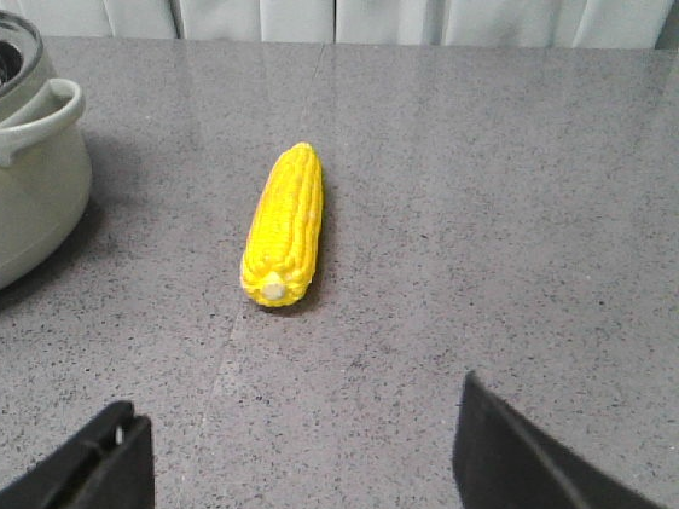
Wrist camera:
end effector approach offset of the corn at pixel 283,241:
26.6 cm
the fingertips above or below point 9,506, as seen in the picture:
Above
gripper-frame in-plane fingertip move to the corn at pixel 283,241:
Left by 0.8 cm, then down by 4.1 cm
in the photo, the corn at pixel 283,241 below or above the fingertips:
Above
